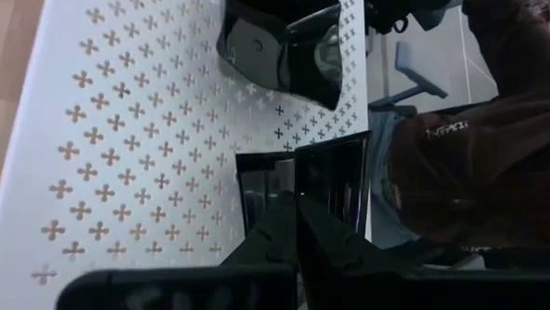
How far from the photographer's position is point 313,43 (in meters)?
0.196

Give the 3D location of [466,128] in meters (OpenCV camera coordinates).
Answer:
(0.379, -0.052, 0.595)

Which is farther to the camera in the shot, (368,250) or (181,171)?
(181,171)

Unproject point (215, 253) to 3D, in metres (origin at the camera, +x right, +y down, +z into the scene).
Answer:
(-0.031, 0.052, 0.156)

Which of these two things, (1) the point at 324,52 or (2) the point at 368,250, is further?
(1) the point at 324,52

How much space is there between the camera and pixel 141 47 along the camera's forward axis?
0.148m

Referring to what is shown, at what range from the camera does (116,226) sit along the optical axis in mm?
129

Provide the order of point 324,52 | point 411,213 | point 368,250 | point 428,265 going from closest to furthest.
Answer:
point 368,250 → point 324,52 → point 411,213 → point 428,265

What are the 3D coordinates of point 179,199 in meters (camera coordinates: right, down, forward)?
(-0.048, 0.022, 0.149)

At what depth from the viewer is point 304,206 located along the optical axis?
9.2 cm

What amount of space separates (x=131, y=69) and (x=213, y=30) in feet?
0.190

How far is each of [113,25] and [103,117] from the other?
46 millimetres

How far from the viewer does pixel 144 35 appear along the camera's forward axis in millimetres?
150

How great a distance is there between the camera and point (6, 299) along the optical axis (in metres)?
0.104

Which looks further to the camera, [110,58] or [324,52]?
[324,52]

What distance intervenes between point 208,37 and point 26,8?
0.191 meters

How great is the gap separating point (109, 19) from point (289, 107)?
11.6 centimetres

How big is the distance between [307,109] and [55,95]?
0.151 m

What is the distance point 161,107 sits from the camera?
0.493 ft

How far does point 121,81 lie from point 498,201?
0.643 m

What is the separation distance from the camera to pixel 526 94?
56.3cm

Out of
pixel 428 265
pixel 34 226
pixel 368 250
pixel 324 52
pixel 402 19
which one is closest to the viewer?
pixel 368 250

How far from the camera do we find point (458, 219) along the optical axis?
2.071ft
